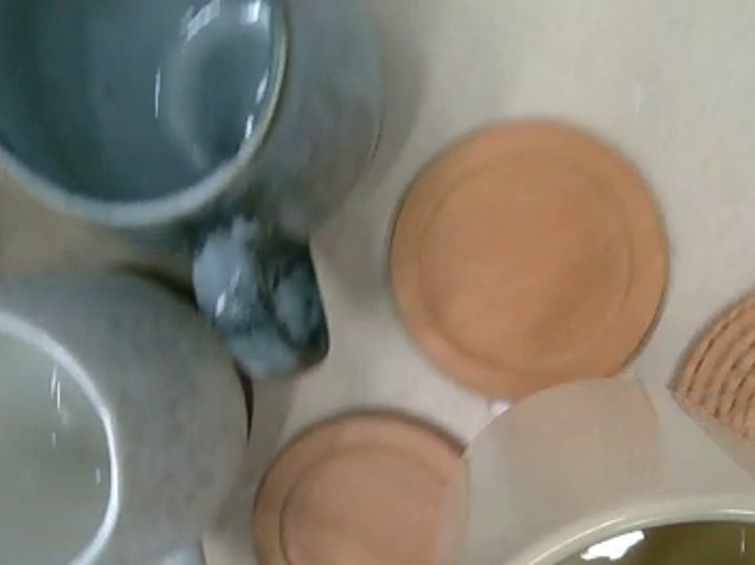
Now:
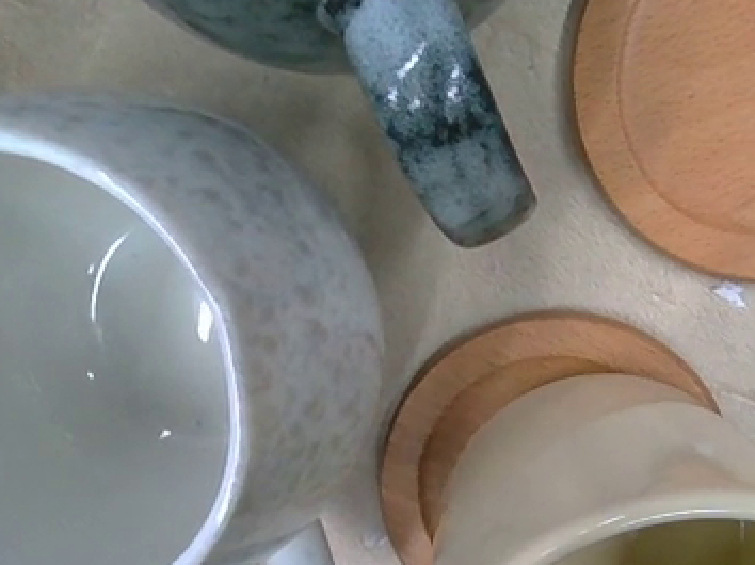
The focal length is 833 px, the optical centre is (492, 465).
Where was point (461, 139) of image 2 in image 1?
[253, 331]
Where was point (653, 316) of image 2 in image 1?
[447, 420]
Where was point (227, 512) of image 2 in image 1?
[107, 535]
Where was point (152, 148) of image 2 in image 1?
[83, 319]
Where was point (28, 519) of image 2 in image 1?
out of view
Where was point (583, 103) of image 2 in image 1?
[397, 276]
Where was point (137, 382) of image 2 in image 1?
[85, 441]
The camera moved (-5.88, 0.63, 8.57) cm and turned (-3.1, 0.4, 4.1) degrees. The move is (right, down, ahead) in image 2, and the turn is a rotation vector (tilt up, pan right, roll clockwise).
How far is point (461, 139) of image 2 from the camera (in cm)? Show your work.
In image 1: (253, 331)
Lens distortion: small
Corrected for the turn = (253, 331) rotated by (3.1, -0.4, -4.1) degrees = (234, 302)
Shift in x = 234 − 461 = -227 px
Pixels from centre = 234 − 492 = -258 px
Depth = (focal length × move right − pixels from centre × move ahead) ÷ shift = (833 × (-5.88) − (-258) × 8.57) ÷ (-227) = (-4898.04 − (-2211.06)) ÷ (-227) = -2686.98 ÷ (-227) = 11.8 cm
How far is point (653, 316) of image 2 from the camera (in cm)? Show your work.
In image 1: (447, 420)
Lens distortion: small
Corrected for the turn = (447, 420) rotated by (3.1, -0.4, -4.1) degrees = (436, 378)
Shift in x = 436 − 653 = -217 px
Pixels from centre = 436 − 492 = -56 px
Depth = (focal length × move right − pixels from centre × move ahead) ÷ shift = (833 × (-5.88) − (-56) × 8.57) ÷ (-217) = (-4898.04 − (-479.92)) ÷ (-217) = -4418.12 ÷ (-217) = 20.4 cm
